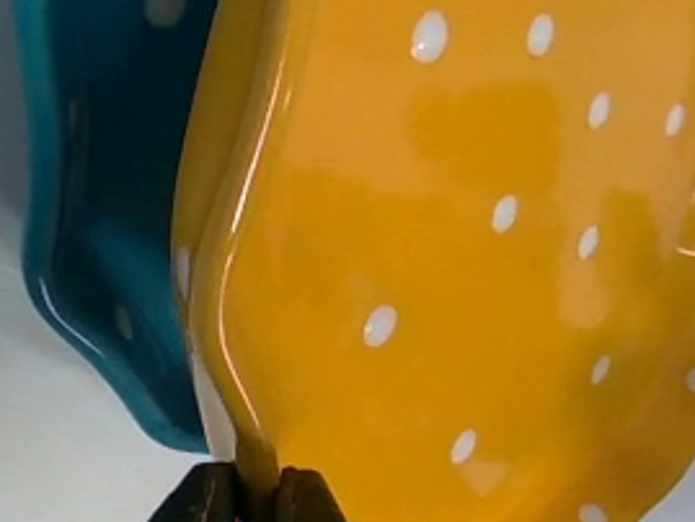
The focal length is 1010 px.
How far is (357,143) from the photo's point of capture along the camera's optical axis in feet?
0.580

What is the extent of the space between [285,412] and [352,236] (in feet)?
0.110

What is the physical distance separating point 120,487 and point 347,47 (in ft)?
0.399

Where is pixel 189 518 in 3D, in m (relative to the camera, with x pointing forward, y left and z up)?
(0.114, 0.018, -0.030)

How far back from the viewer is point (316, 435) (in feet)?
0.608

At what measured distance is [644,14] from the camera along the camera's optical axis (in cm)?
21.0

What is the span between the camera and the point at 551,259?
219mm

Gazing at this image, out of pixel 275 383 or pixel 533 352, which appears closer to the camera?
pixel 275 383

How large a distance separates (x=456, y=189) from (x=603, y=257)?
0.051m

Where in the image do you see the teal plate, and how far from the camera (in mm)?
(102, 40), 163 mm

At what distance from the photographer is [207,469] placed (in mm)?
135

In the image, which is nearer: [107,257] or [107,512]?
[107,257]

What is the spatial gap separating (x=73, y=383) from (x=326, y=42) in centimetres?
9.0

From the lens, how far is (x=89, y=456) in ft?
0.722

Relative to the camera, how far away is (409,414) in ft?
0.666

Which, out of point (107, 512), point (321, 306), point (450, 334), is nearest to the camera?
point (321, 306)

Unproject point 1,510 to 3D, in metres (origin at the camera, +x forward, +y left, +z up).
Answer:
(0.214, 0.076, -0.055)

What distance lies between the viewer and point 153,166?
0.177 m
